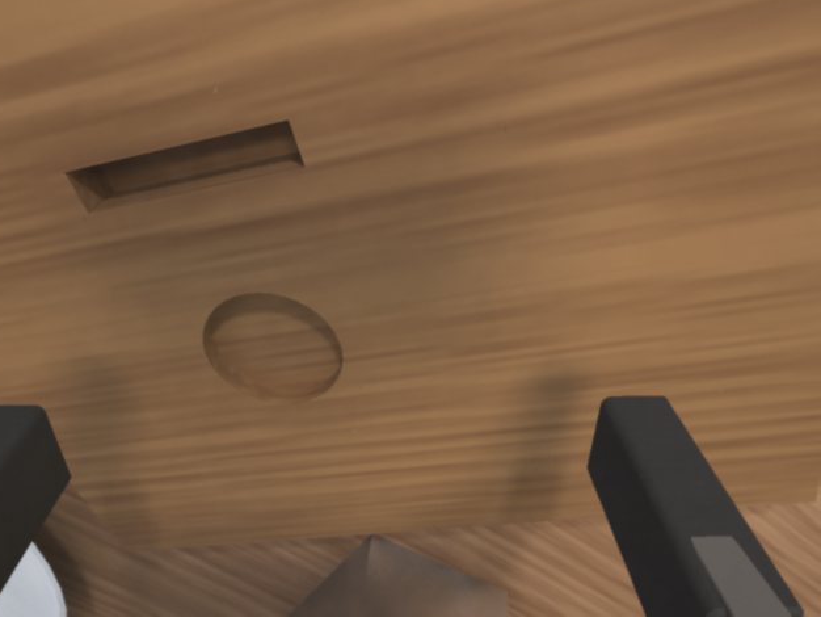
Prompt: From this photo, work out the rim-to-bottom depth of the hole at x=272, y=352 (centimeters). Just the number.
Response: 0.5

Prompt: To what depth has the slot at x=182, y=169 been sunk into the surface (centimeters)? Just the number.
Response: 1.0

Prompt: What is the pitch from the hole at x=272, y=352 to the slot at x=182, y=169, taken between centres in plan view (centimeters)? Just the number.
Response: 4.2

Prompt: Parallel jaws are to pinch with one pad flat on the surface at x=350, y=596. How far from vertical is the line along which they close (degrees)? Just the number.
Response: 90

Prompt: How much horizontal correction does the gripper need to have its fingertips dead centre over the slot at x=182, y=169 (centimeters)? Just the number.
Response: 4.3

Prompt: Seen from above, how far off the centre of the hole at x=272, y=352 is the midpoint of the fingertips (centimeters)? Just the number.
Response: 2.1

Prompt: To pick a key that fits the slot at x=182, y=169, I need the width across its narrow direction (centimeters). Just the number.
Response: 0.8

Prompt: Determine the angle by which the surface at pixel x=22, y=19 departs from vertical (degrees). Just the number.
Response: 90

